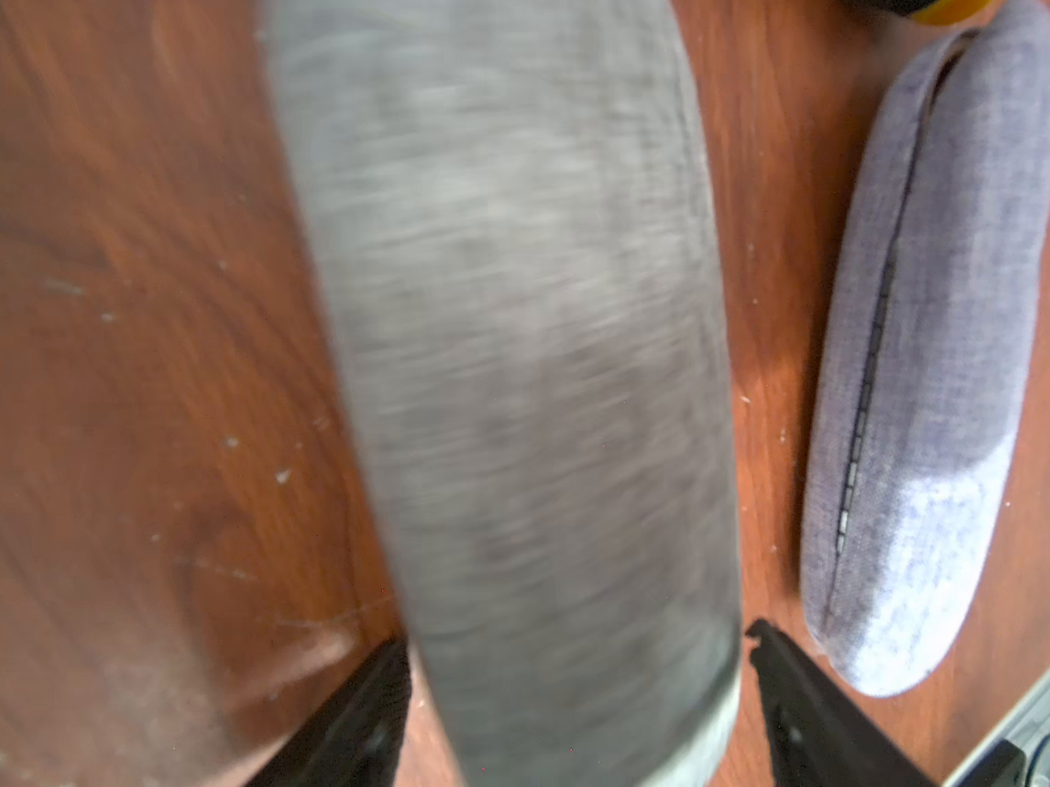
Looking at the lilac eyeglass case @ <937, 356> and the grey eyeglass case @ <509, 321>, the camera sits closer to the grey eyeglass case.
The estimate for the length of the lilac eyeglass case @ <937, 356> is 155 mm.
